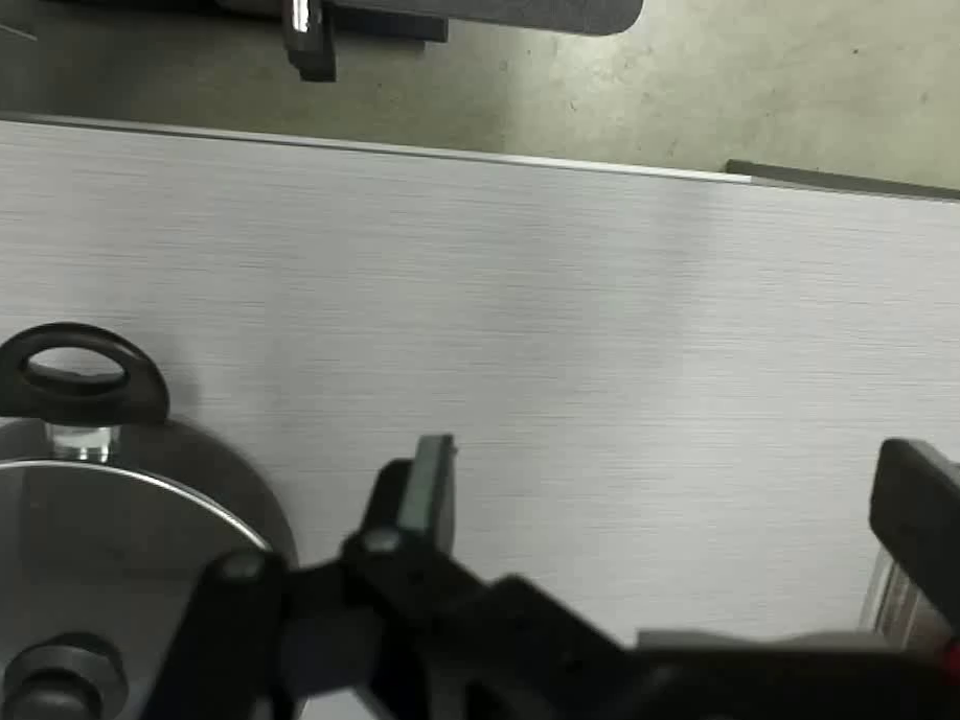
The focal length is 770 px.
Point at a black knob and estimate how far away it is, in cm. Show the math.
Position in the image: (52, 703)
Edges: (1, 711), (101, 711)
Size in pixels = 101 − 1 = 100 px
Physical size ≈ 4.6 cm
Distance = focal length × physical size / size in pixels = 770 × 4.6 / 100 = 35.4 cm
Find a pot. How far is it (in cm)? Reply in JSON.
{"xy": [25, 567], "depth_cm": 41.3}
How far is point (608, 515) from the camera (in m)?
0.592
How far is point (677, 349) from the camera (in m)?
0.559
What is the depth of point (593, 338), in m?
0.542
